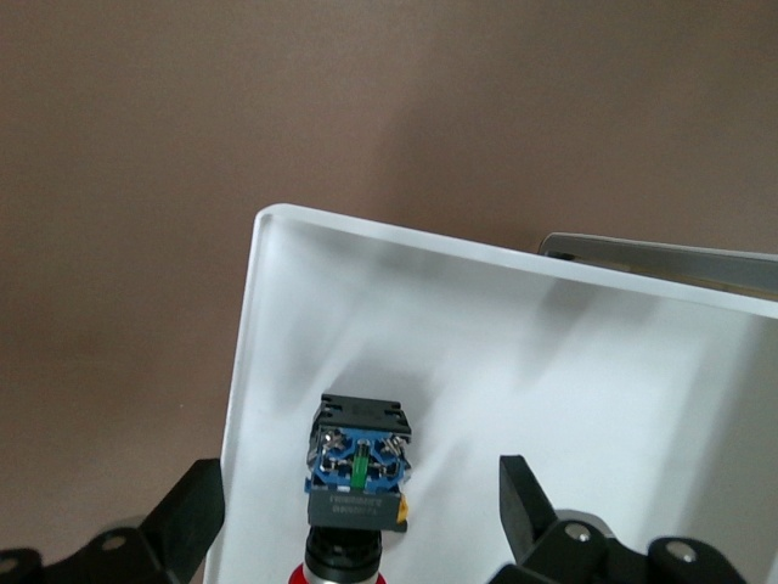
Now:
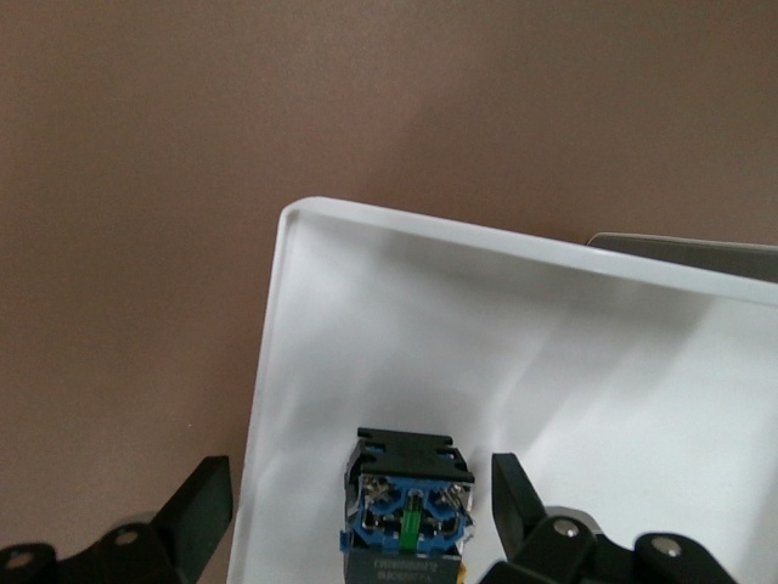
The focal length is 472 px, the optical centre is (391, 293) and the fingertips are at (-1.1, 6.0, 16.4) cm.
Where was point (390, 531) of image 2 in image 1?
[343, 473]
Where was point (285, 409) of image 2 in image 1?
[260, 380]
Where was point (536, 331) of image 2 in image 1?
[482, 318]
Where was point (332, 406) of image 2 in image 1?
[303, 377]
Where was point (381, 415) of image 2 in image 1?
[346, 384]
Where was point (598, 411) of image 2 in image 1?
[535, 380]
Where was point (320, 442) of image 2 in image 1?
[291, 405]
